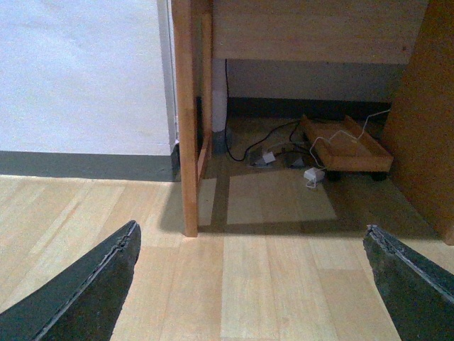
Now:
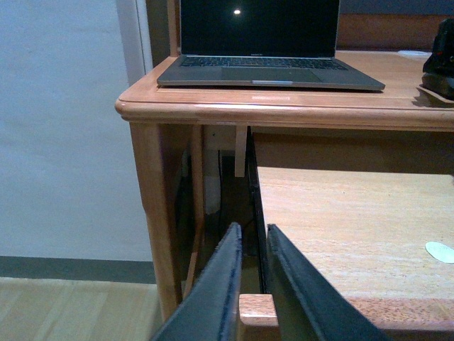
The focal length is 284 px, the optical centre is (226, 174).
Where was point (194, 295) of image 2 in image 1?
on the gripper
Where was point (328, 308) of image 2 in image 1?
on the gripper
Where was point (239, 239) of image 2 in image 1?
on the gripper
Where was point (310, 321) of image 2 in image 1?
on the gripper
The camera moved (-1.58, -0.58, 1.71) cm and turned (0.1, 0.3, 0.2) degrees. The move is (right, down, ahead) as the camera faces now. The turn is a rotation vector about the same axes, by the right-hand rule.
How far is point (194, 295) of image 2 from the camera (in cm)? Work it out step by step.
In image 1: it moves with the camera, so can't triangulate
Depth: about 6.6 cm
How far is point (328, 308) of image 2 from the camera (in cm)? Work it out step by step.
In image 1: it moves with the camera, so can't triangulate
Depth: about 6.3 cm
